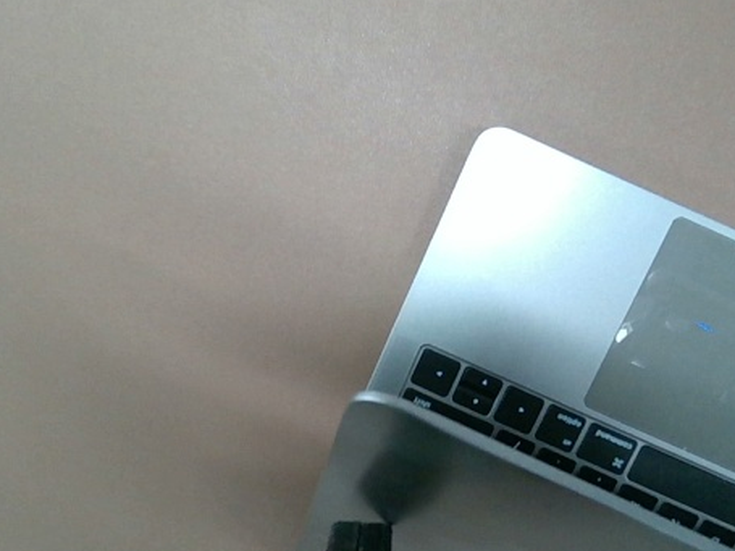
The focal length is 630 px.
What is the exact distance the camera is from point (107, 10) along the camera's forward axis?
269 mm

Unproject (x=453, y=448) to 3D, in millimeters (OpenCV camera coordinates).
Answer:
(29, 58, 204)

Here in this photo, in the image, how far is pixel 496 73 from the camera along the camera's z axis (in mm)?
252

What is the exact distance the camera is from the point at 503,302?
0.253 meters

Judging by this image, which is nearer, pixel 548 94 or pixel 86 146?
pixel 548 94

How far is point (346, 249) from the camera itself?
265 millimetres

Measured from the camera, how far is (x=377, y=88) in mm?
258

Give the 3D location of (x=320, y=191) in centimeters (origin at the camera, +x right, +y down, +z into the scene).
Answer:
(-1.9, -3.4, 26.4)

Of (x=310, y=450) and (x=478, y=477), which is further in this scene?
(x=310, y=450)

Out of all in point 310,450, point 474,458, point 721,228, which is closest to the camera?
point 474,458

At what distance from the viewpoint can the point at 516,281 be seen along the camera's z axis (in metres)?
0.252

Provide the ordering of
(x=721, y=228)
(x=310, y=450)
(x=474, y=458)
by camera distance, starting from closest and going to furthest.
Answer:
(x=474, y=458)
(x=721, y=228)
(x=310, y=450)

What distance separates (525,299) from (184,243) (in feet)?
0.478

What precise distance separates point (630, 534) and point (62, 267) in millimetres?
254

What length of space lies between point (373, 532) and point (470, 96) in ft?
0.572

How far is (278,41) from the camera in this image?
0.858ft

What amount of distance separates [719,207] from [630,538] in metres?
0.134

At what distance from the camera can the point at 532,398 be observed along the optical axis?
254mm

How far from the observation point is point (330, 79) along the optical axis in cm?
26.0

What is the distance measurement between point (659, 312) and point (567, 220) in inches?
2.08

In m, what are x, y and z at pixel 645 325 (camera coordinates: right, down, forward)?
(0.112, 0.020, 0.246)

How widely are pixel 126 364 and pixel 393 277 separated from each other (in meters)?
0.126

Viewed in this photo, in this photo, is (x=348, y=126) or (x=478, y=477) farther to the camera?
(x=348, y=126)
